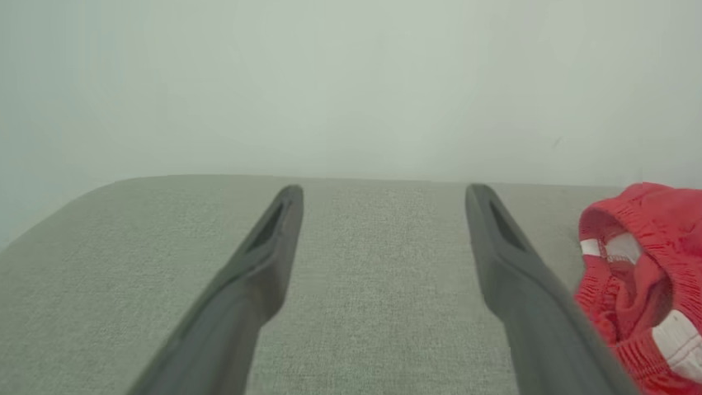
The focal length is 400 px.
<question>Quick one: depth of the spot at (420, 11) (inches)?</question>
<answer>20.3</answer>
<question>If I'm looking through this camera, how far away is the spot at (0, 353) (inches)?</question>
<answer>10.3</answer>
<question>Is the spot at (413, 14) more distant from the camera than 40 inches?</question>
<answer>no</answer>
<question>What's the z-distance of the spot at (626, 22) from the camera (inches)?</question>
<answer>19.7</answer>
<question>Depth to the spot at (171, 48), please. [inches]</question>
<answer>22.0</answer>
